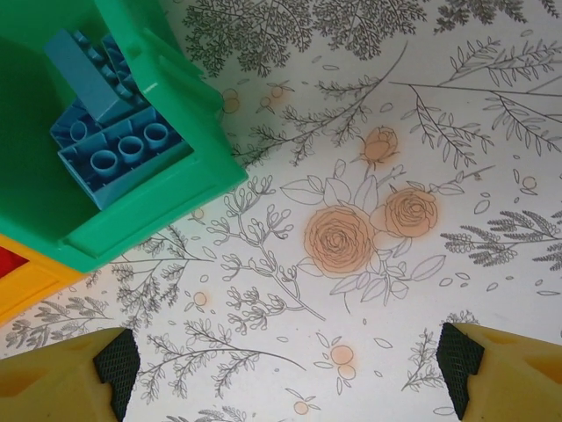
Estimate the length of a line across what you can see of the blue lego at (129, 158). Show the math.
Actual size ≈ 3.6 cm
Endpoints: (109, 127), (143, 181)
Size in the image = √((143 - 109)² + (181 - 127)²) = 64 px
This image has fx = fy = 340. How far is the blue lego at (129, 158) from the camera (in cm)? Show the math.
Depth = focal length · actual size / size in the image = 340 · 3.6 / 64 = 19.1 cm
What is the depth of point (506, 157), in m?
0.167
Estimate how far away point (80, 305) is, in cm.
25.0
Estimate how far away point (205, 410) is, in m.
0.221
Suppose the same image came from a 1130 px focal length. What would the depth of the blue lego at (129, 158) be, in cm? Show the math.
Depth = focal length · actual size / size in the image = 1130 · 3.6 / 64 = 63.6 cm
